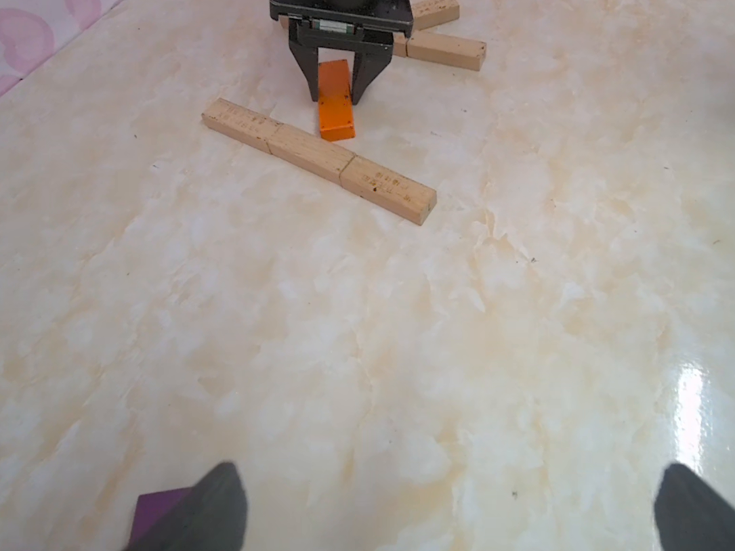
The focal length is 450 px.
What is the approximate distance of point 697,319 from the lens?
0.888 ft

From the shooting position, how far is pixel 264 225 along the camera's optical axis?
0.372 m

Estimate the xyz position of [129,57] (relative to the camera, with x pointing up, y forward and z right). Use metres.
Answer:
(0.219, 0.514, -0.244)

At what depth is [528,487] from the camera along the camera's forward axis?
0.824 feet

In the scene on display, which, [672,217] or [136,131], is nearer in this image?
[672,217]

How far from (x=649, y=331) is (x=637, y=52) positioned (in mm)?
283

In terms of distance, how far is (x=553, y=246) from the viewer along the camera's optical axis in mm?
315

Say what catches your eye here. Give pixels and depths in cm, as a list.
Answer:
- cream marbled tabletop (446, 317): 30.7 cm

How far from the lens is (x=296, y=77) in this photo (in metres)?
0.456

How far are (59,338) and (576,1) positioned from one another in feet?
1.796

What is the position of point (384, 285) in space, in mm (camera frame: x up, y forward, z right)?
(-5, 327, 14)

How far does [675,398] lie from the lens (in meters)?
0.254

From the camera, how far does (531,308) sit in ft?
0.975

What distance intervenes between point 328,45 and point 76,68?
323mm

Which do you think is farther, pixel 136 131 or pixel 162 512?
pixel 136 131

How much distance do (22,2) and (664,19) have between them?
0.681m

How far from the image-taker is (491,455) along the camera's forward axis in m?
0.263

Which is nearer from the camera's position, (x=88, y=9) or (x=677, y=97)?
(x=677, y=97)
